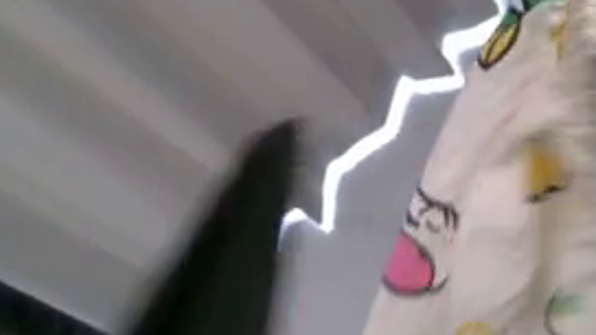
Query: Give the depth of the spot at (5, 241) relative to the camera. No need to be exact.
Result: around 1.32 m
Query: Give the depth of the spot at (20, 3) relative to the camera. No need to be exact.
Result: around 1.16 m
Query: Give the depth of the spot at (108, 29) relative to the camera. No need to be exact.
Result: around 1.25 m
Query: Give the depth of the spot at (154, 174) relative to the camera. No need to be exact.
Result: around 1.42 m
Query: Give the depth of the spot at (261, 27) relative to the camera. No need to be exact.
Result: around 1.40 m
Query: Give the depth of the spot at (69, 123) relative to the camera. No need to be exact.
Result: around 1.29 m
